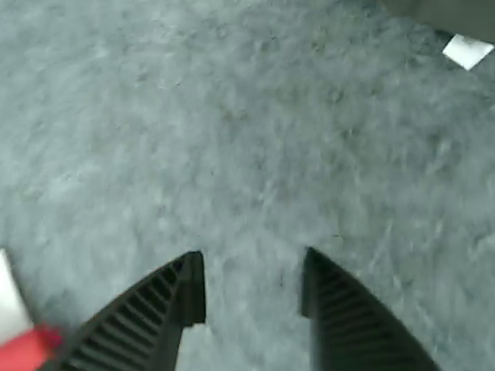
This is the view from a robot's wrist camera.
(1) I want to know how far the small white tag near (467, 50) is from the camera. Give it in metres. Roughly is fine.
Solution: roughly 0.22 metres
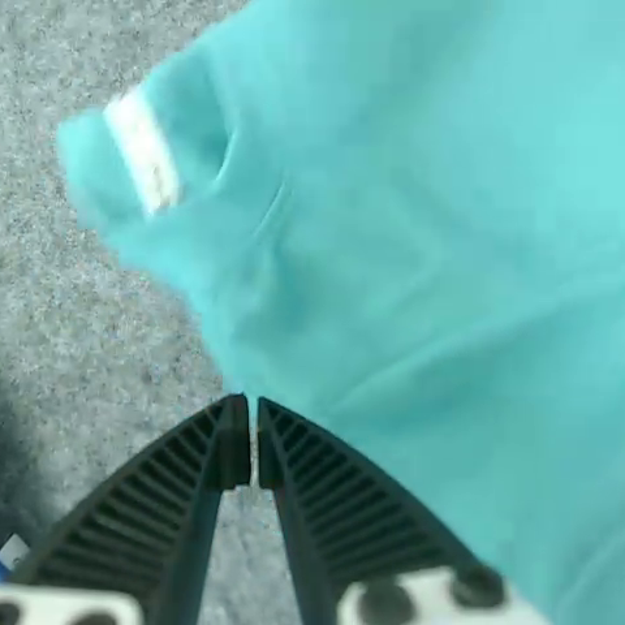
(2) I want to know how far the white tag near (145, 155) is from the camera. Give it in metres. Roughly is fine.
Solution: roughly 0.18 metres
